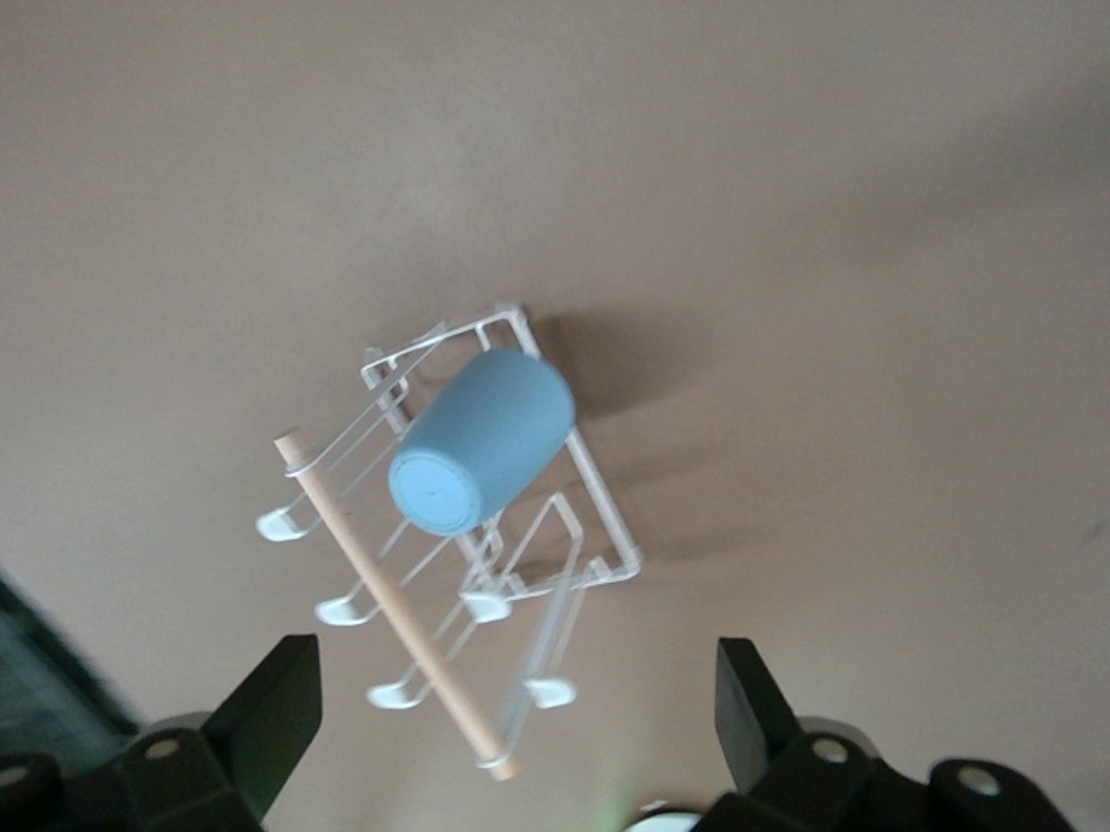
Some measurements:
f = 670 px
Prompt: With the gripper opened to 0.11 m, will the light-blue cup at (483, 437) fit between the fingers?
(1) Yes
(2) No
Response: (1) Yes

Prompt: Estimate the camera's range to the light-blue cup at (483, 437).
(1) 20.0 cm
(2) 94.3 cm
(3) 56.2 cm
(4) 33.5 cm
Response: (4) 33.5 cm

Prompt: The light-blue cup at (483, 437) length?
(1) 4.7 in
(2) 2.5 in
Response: (1) 4.7 in

